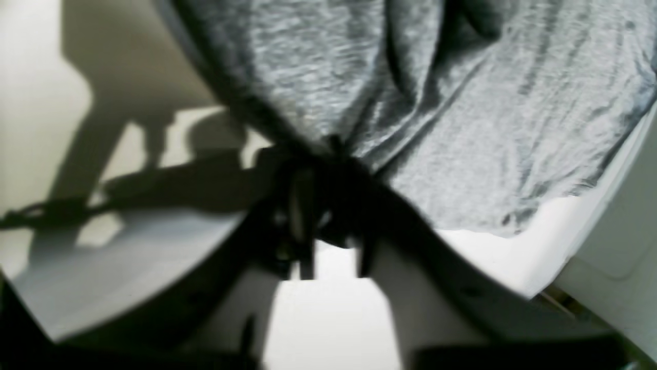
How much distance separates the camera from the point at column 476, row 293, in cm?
About 5.6 cm from the camera.
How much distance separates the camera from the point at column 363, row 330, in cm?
About 20.8 cm from the camera.
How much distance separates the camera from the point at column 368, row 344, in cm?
About 22.8 cm from the camera.
